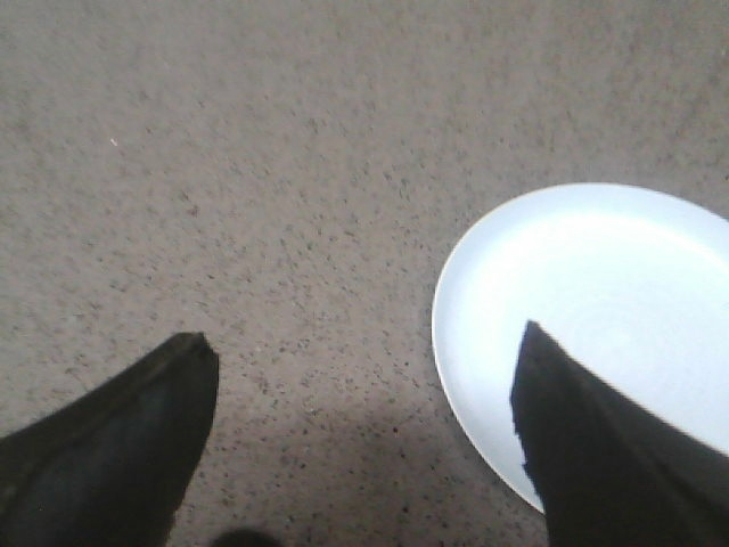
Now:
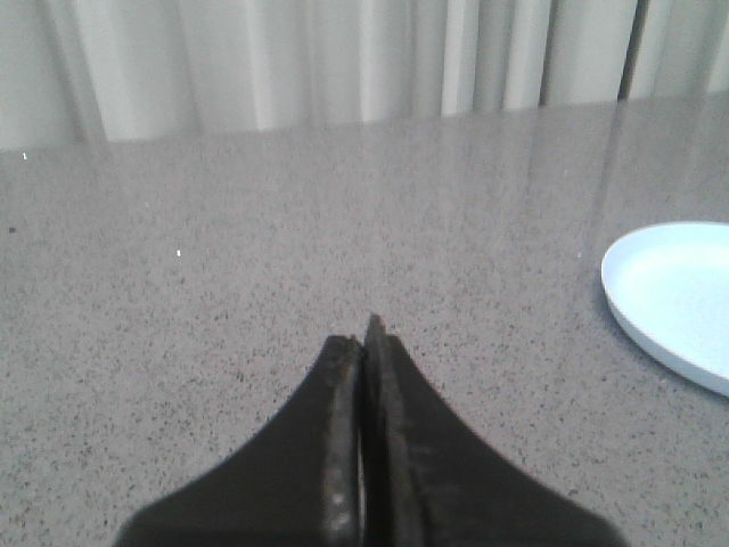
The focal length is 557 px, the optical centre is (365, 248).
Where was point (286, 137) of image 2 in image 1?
out of view
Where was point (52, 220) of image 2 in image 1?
[28, 82]
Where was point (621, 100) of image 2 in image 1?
out of view
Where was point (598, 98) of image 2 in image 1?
out of view
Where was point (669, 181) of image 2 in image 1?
out of view
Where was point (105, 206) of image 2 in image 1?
[92, 62]
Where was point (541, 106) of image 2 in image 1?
out of view
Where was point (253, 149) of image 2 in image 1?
out of view
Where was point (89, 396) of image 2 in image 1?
hidden
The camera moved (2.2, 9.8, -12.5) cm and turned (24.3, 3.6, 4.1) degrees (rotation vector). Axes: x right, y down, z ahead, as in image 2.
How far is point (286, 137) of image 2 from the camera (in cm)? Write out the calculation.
Same point in image 1: out of view, so can't triangulate
Depth by eye ≈ 68.6 cm
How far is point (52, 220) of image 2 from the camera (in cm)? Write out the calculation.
Same point in image 1: (28, 82)
Lens distortion: small
Without the rotation = (28, 82) rotated by (-24.3, -3.6, -4.1) degrees = (-15, 348)
Parallax in y = 348 − 220 = 128 px
Pixels from centre = 348 − 248 = 100 px
Depth = (focal length × move down − pixels from centre × move ahead) / parallax = (557 × 9.8 − 100 × (-12.5)) / 128 = (5458.6 − (-1250)) / 128 = 6708.6 / 128 = 52.4 cm
